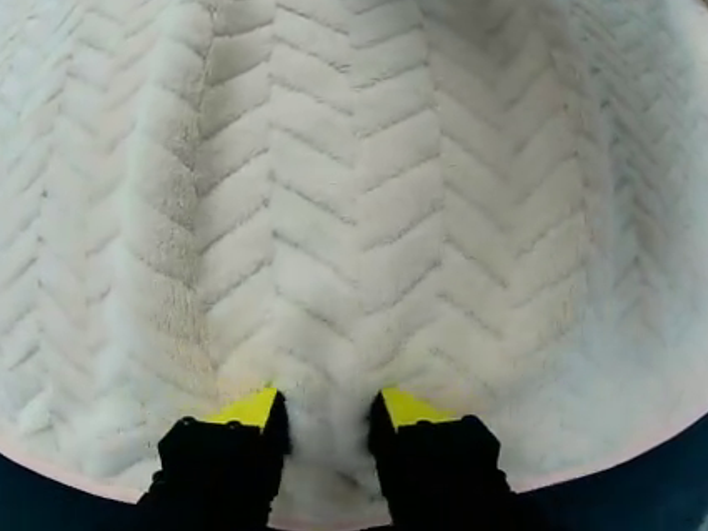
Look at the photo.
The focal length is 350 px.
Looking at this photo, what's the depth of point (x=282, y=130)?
It's roughly 3.9 in from the lens.
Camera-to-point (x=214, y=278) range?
I'd say 3.8 in.
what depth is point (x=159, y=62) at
Point (x=159, y=62) sits about 3.5 in away.
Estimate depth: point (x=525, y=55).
I'd say 4.3 in.
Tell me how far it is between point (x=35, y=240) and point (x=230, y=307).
About 3.1 in, straight-line.
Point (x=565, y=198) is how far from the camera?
Around 4.3 in.
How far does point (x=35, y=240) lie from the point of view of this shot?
The depth is 3.4 in.
